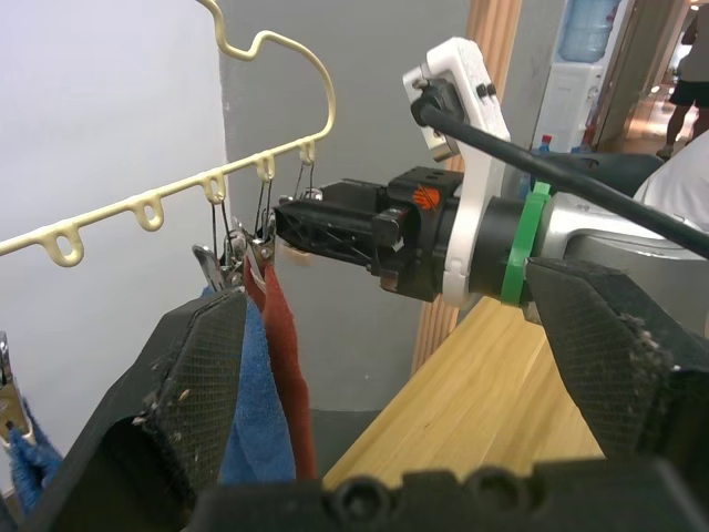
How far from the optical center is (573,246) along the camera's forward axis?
17.9cm

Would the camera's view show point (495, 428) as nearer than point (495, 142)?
No

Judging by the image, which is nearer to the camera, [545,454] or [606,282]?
[606,282]

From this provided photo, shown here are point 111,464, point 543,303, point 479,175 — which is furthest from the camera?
point 479,175

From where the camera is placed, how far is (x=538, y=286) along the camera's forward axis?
0.10 m

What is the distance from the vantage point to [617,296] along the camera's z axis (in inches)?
3.00

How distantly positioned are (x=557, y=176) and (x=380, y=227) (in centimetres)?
8.5

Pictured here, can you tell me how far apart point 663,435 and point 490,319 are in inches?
20.65

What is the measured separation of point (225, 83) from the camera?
0.86 metres

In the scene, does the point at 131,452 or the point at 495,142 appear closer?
the point at 131,452

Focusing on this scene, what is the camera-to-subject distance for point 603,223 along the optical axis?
0.580 ft

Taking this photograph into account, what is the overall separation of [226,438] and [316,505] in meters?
0.04

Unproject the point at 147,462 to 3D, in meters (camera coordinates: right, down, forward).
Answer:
(-0.031, 0.030, 0.064)

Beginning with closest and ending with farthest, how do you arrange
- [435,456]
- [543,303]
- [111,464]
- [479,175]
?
1. [111,464]
2. [543,303]
3. [479,175]
4. [435,456]

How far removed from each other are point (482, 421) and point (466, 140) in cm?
34.7

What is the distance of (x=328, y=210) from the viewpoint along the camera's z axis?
21.1cm

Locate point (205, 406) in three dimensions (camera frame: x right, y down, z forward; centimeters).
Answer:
(-2.7, 2.5, 7.7)

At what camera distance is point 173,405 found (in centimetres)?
6.6

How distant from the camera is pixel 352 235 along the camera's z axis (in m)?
0.21

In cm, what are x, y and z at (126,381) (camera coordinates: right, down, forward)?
(-3.6, 1.8, 6.7)

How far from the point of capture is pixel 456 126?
0.15 metres

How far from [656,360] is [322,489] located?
1.98 inches

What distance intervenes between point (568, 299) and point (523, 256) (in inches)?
3.95
